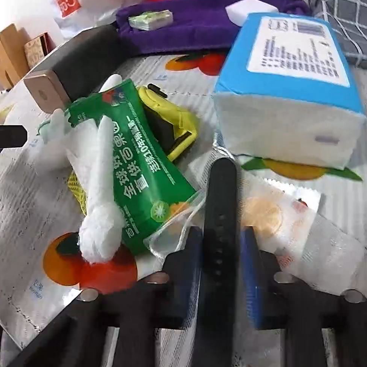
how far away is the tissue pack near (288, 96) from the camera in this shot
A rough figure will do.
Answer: About 0.11 m.
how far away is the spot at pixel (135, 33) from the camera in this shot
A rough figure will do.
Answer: About 0.26 m.
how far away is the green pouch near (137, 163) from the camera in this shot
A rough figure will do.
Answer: About 0.14 m.
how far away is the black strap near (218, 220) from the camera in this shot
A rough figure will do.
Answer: About 0.12 m.
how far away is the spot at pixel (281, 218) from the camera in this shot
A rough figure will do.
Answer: About 0.13 m.
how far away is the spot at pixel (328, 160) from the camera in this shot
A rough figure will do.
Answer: About 0.13 m.
